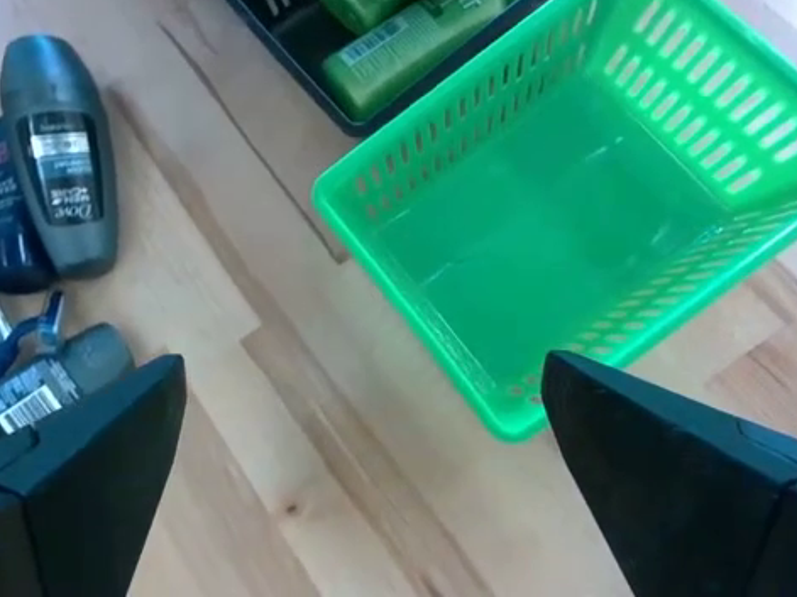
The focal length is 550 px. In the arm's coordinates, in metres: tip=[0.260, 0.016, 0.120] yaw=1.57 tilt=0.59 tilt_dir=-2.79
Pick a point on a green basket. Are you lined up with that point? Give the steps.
Green basket: pixel (626, 154)
Spot straight below the gripper: (421, 393)
Error right in the picture ≈ 0.091 m
Error up in the picture ≈ 0.101 m
Picture right, in the arm's axes = (cos(yaw), sin(yaw)) = (cos(1.57), sin(1.57)) = (0.001, 1.000)
Picture up, in the arm's axes = (-sin(yaw), cos(yaw)) = (-1.000, 0.001)
Move = error right × picture right + error up × picture up = 0.091 × (0.001, 1.000) + 0.101 × (-1.000, 0.001) = (-0.101, 0.091) m
New position = tip + move = (0.260, 0.016) + (-0.101, 0.091) = (0.159, 0.107) m
Distance to move = √((-0.101)² + 0.091²) = 0.136 m
Lined up (within 0.02 m)? 0.136 ≥ 0.02, so no
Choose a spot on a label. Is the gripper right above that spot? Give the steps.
Label: pixel (54, 132)
Spot straight below the gripper: (421, 393)
Error right in the picture ≈ -0.160 m
Error up in the picture ≈ 0.118 m
Picture right, in the arm's axes = (cos(yaw), sin(yaw)) = (cos(1.57), sin(1.57)) = (0.001, 1.000)
Picture up, in the arm's axes = (-sin(yaw), cos(yaw)) = (-1.000, 0.001)
Move = error right × picture right + error up × picture up = -0.160 × (0.001, 1.000) + 0.118 × (-1.000, 0.001) = (-0.118, -0.160) m
New position = tip + move = (0.260, 0.016) + (-0.118, -0.160) = (0.142, -0.144) m
Distance to move = √((-0.118)² + (-0.160)²) = 0.199 m
Lined up (within 0.02 m)? 0.199 ≥ 0.02, so no
